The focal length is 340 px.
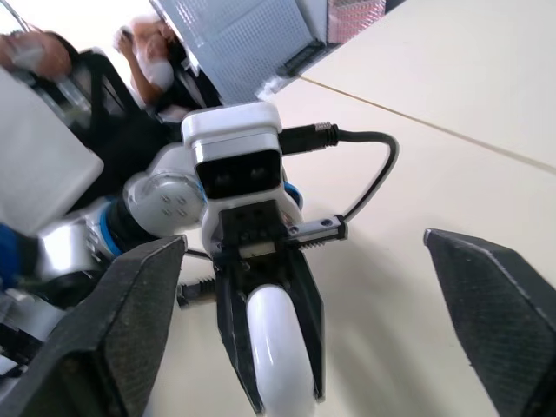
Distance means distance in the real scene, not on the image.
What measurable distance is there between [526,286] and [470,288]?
0.016 m

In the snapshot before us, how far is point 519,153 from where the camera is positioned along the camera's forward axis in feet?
0.986

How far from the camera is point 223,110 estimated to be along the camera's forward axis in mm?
153

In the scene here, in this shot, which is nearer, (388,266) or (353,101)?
(388,266)

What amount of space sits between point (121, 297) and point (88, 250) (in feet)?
0.883

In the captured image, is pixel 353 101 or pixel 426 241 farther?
pixel 353 101

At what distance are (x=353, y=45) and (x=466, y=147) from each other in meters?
0.447

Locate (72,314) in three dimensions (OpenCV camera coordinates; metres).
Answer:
(-0.038, 0.019, 0.062)

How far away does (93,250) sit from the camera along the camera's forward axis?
296 mm

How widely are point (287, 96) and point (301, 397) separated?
624 mm

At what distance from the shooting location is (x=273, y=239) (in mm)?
179

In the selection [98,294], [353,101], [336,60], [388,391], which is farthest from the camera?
[336,60]

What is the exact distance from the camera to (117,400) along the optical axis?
0.199 ft

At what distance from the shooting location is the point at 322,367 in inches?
5.39

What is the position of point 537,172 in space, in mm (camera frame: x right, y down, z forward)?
(214, -31, 277)

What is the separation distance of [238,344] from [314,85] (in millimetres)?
576

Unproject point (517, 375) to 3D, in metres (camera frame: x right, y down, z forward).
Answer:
(0.046, 0.032, 0.064)

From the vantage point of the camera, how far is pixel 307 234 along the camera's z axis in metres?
0.186

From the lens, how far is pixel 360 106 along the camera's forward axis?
492mm

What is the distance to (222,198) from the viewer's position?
0.585 feet

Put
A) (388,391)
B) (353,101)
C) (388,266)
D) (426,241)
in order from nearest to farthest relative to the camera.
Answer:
(426,241), (388,391), (388,266), (353,101)

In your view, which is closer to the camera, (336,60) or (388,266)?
(388,266)
